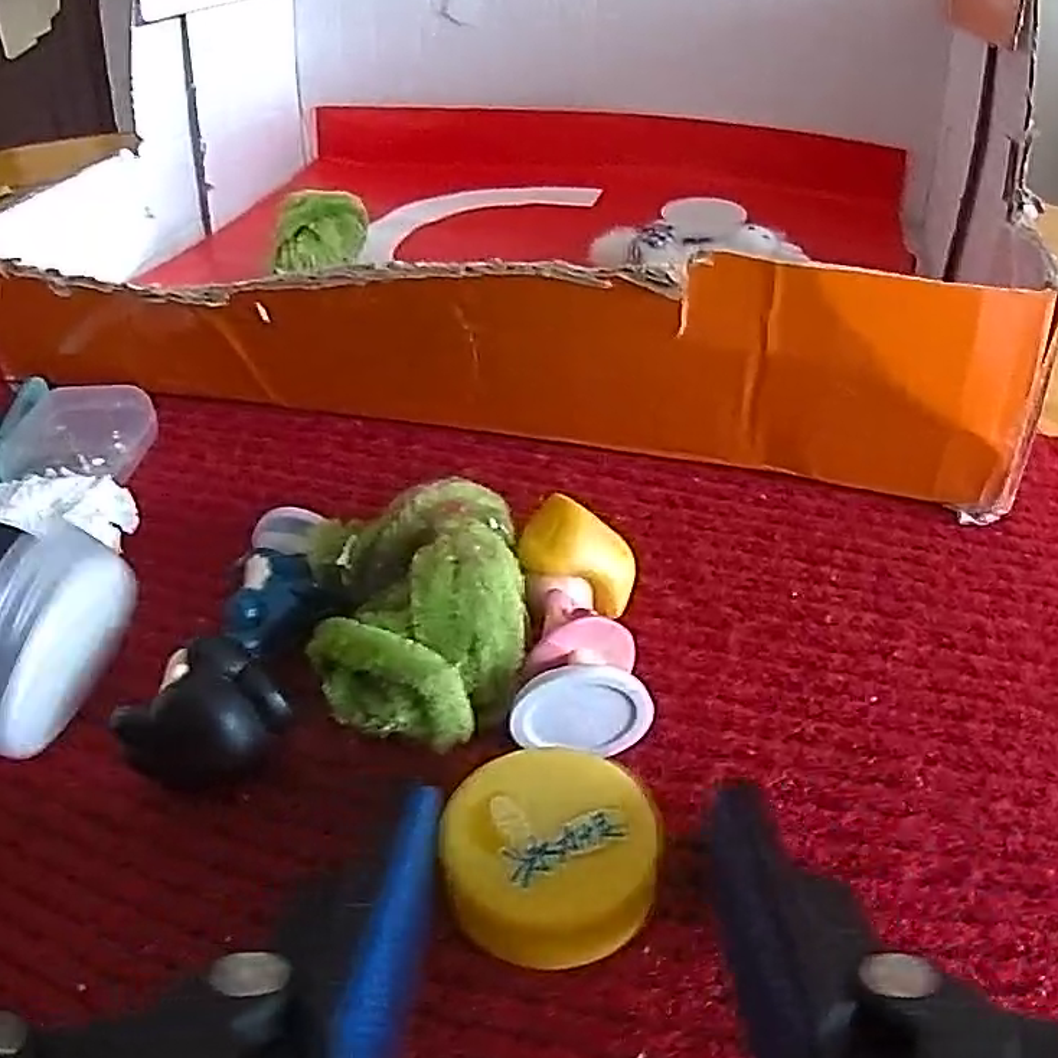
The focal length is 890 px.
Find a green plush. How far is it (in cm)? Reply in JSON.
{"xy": [425, 650], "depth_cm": 12.2}
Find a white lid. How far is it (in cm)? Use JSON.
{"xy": [570, 708], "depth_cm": 12.8}
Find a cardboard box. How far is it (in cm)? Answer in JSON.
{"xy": [513, 97], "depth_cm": 33.2}
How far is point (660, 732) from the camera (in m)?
0.139
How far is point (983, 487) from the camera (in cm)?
17.4
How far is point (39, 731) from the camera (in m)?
0.125
